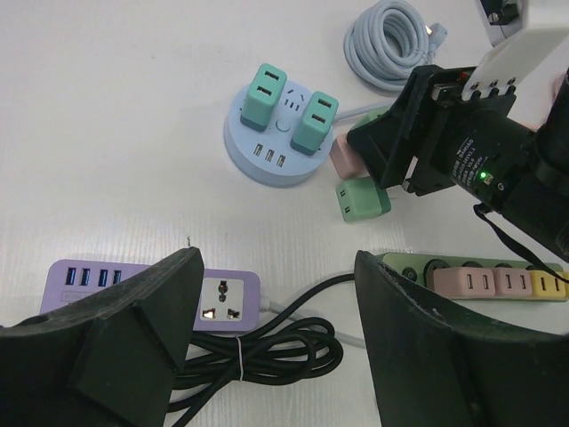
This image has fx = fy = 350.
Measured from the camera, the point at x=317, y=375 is 30.0 centimetres away.
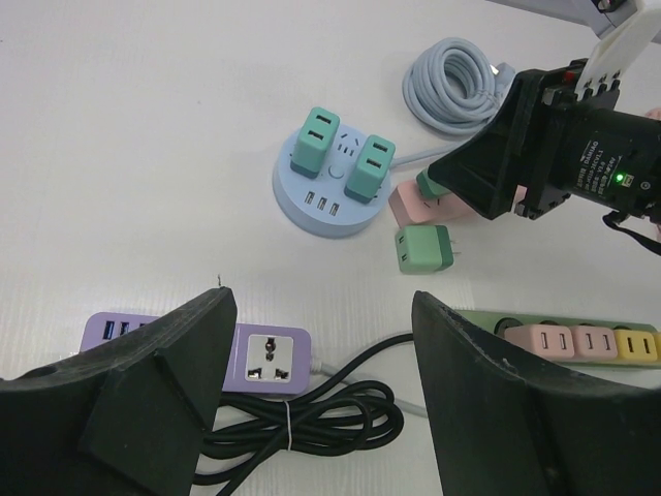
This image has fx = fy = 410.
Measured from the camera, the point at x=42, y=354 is 28.6 centimetres away.
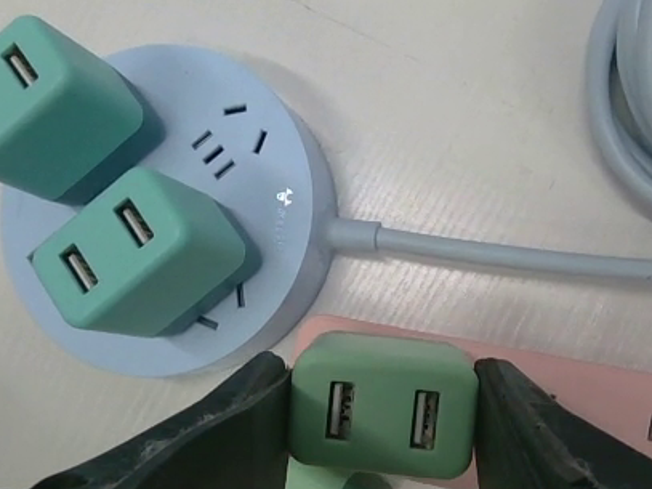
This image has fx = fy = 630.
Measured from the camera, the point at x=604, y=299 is 19.7 centimetres away.
